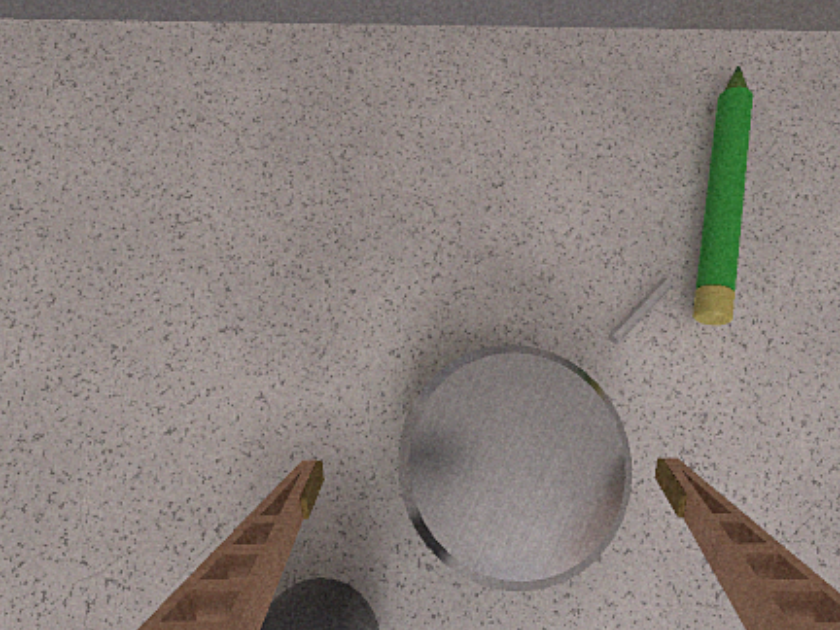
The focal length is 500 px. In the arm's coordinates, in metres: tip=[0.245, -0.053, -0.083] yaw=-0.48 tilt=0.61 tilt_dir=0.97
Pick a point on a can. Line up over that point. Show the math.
Can: pixel (514, 467)
Going straight down, the gripper lands at: (484, 467)
Gap right in the image ≈ 0.010 m
Gap up in the image ≈ 0.000 m
Image right, in the arm's axes = (cos(yaw), sin(yaw)) = (cos(-0.48), sin(-0.48)) = (0.887, -0.462)
Image up, in the arm's axes = (-sin(yaw), cos(yaw)) = (0.462, 0.887)
Move = gap right · image right + gap up · image up = 0.010 · (0.887, -0.462) + 0.000 · (0.462, 0.887) = (0.009, -0.005) m
Goal = tip + move = (0.245, -0.053) + (0.009, -0.005) = (0.254, -0.058) m
Distance to move = √(0.009² + (-0.005)²) = 0.010 m
Lined up to begin with (within 0.02 m)? 0.010 < 0.02, so yes
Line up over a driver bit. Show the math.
Driver bit: pixel (640, 310)
Going straight down, the gripper lands at: (484, 467)
Gap right in the image ≈ 0.076 m
Gap up in the image ≈ 0.067 m
Image right, in the arm's axes = (cos(yaw), sin(yaw)) = (cos(-0.48), sin(-0.48)) = (0.887, -0.462)
Image up, in the arm's axes = (-sin(yaw), cos(yaw)) = (0.462, 0.887)
Move = gap right · image right + gap up · image up = 0.076 · (0.887, -0.462) + 0.067 · (0.462, 0.887) = (0.098, 0.024) m
Goal = tip + move = (0.245, -0.053) + (0.098, 0.024) = (0.343, -0.029) m
Distance to move = √(0.098² + 0.024²) = 0.101 m
Lined up to begin with (within 0.02 m)? 0.101 ≥ 0.02, so no
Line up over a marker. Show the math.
Marker: pixel (724, 205)
Going straight down, the gripper lands at: (484, 467)
Gap right in the image ≈ 0.118 m
Gap up in the image ≈ 0.114 m
Image right, in the arm's axes = (cos(yaw), sin(yaw)) = (cos(-0.48), sin(-0.48)) = (0.887, -0.462)
Image up, in the arm's axes = (-sin(yaw), cos(yaw)) = (0.462, 0.887)
Move = gap right · image right + gap up · image up = 0.118 · (0.887, -0.462) + 0.114 · (0.462, 0.887) = (0.157, 0.047) m
Goal = tip + move = (0.245, -0.053) + (0.157, 0.047) = (0.402, -0.006) m
Distance to move = √(0.157² + 0.047²) = 0.164 m
Lined up to begin with (within 0.02 m)? 0.164 ≥ 0.02, so no
